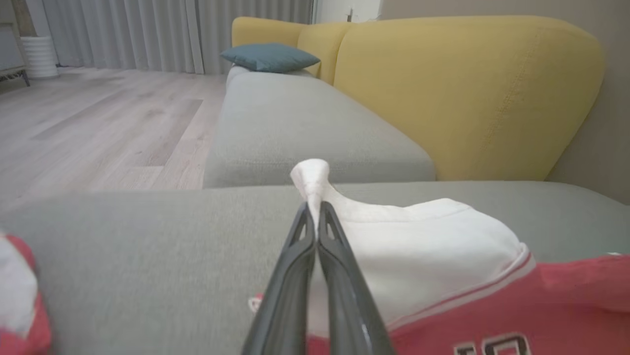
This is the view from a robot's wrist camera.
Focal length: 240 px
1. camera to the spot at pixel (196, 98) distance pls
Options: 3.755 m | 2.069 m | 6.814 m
2.069 m
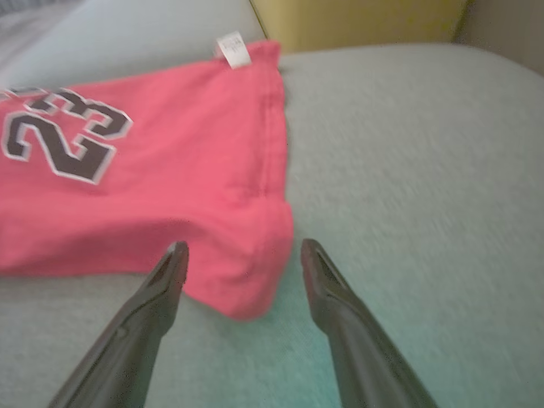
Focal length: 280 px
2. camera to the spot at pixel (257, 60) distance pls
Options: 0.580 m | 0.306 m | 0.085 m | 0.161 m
0.306 m
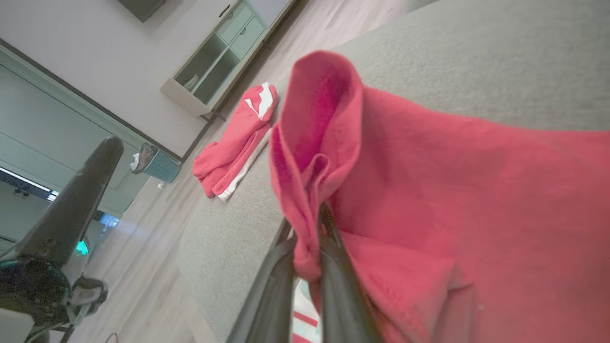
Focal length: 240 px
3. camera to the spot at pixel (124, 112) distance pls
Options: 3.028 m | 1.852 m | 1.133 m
1.852 m
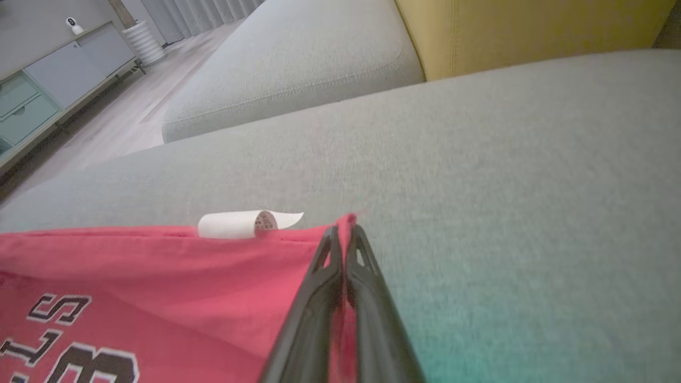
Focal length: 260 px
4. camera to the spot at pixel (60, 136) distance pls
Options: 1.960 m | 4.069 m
1.960 m
